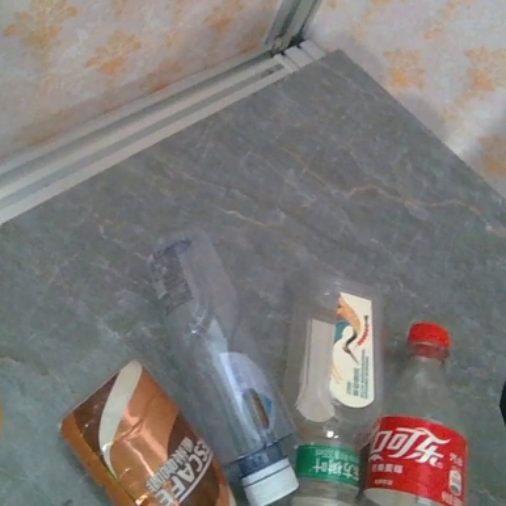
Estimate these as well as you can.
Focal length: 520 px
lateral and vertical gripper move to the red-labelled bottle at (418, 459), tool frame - 4.2 in to the right, 8.5 in down
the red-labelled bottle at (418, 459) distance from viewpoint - 12.6 in
